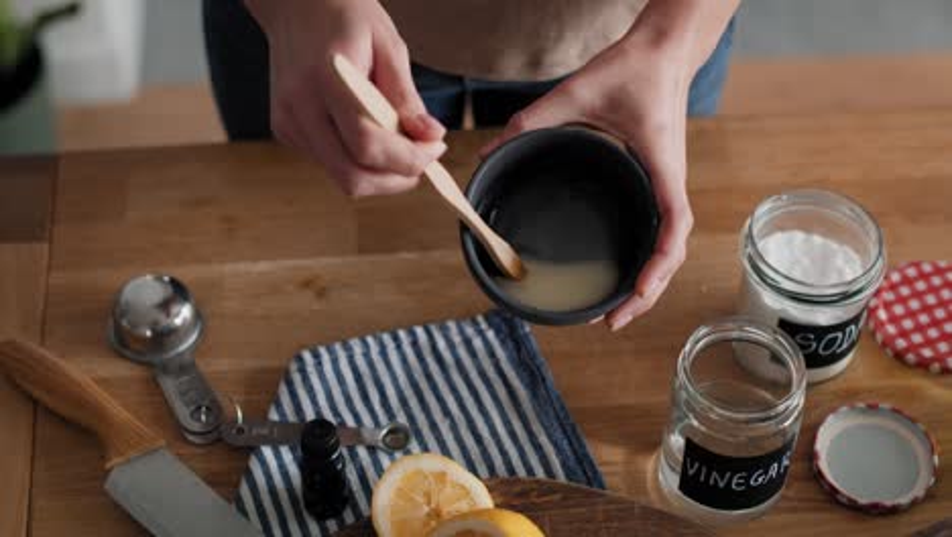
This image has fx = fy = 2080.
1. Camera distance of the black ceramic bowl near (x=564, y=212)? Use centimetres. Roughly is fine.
118
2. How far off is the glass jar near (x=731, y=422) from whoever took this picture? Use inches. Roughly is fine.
45
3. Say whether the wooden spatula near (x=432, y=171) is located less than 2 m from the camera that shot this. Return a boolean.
True
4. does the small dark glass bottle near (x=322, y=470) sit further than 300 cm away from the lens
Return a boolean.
False
